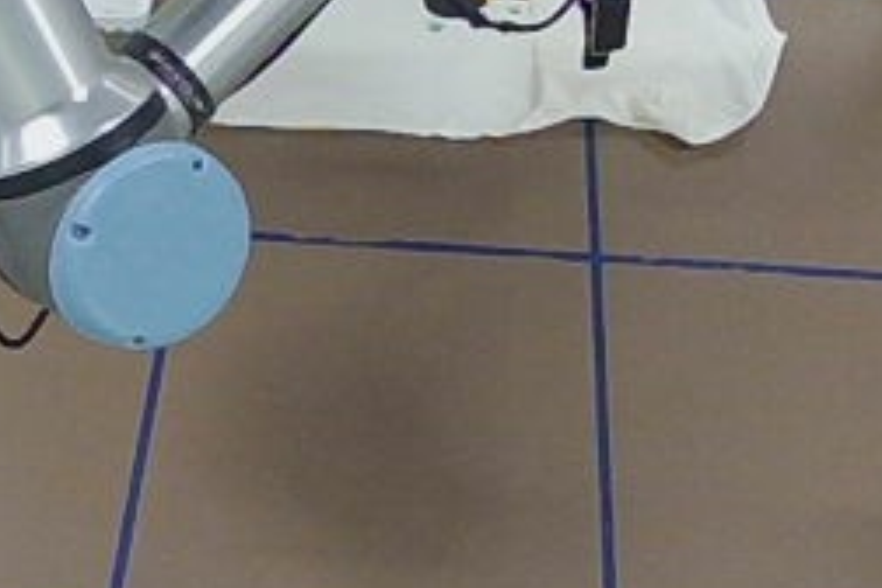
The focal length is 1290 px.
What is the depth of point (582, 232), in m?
1.255
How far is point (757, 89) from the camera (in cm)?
134.9
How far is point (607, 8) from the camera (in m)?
1.011
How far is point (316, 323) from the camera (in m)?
1.187
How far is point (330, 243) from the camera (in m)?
1.243
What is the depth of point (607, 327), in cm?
118.8
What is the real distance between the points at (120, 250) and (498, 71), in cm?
76.9
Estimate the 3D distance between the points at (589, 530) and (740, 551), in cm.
12.4
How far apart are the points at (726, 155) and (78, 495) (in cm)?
71.7
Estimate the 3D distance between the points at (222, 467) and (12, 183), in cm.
47.8
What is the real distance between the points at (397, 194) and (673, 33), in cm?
37.4
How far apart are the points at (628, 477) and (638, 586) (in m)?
0.098
